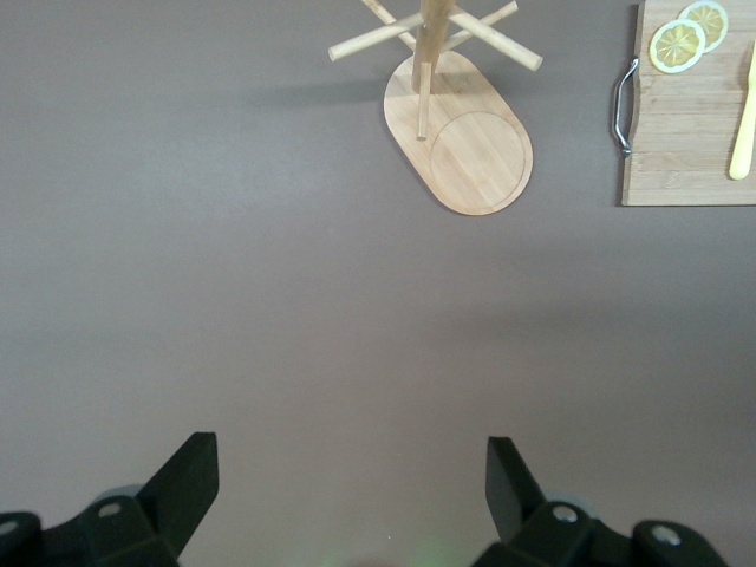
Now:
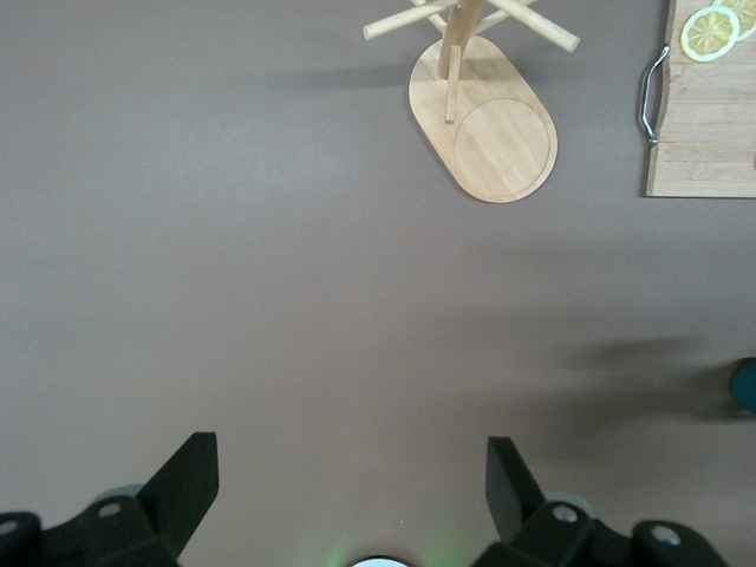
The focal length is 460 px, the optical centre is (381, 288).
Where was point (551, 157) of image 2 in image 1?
[527, 169]
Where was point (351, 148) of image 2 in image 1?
[328, 163]
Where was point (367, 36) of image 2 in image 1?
[333, 57]
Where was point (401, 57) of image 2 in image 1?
[375, 72]
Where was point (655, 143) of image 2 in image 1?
[628, 153]
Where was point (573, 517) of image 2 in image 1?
on the gripper
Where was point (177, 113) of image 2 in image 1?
[152, 132]
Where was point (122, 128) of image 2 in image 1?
[96, 147]
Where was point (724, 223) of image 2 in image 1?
[699, 231]
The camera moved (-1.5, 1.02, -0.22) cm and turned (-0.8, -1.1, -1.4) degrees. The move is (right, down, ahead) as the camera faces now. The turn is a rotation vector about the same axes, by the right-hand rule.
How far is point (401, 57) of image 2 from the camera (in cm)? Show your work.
Match in image 1: (375, 72)
Lens distortion: small
Corrected for the turn = (375, 72) rotated by (0.8, 1.1, 1.4) degrees = (389, 64)
Shift in x = 389 - 401 = -12 px
Pixels from centre = 389 - 381 = 8 px
Depth = (focal length * move right - pixels from centre * move ahead) / shift = (460 * (-1.5) - 8 * (-0.22)) / (-12) = (-690 - (-1.76)) / (-12) = -688.24 / (-12) = 57.4 cm
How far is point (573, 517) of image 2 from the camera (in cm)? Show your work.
Match in image 1: it moves with the camera, so can't triangulate
Estimated depth ~ 10.3 cm
